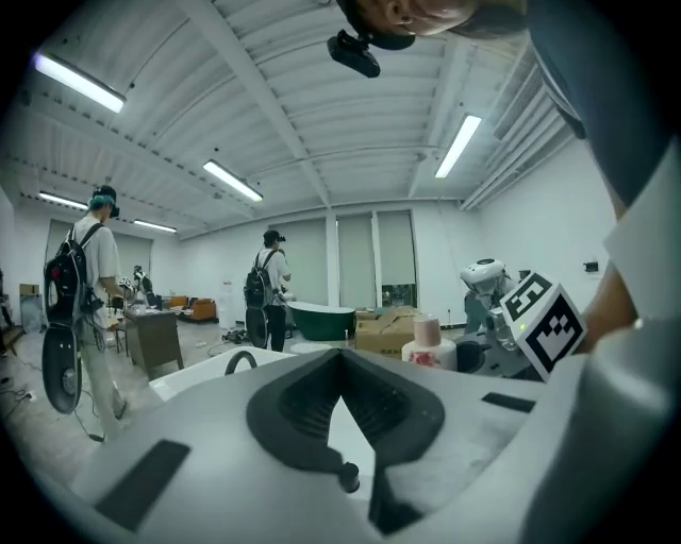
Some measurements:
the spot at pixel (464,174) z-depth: 236 centimetres
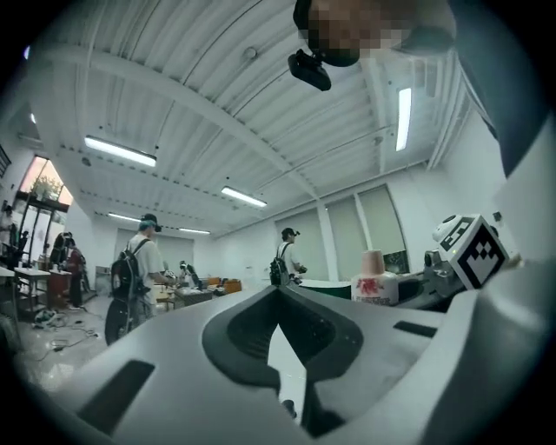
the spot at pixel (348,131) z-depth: 176 centimetres
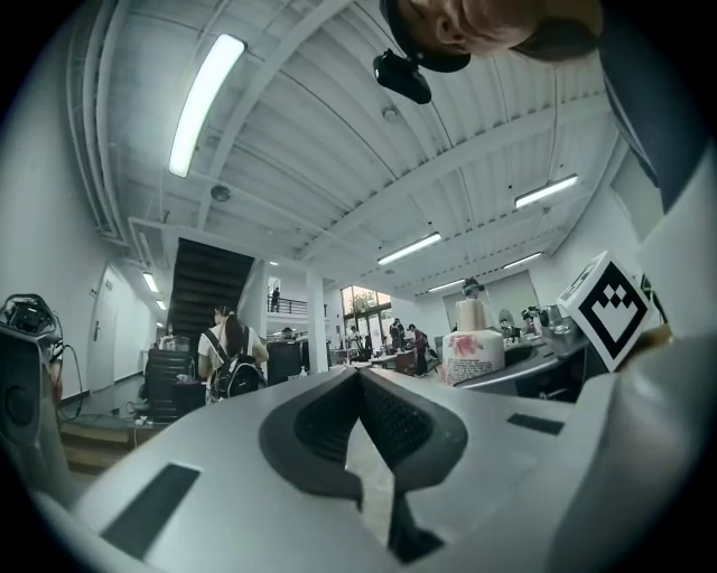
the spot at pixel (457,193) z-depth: 208 centimetres
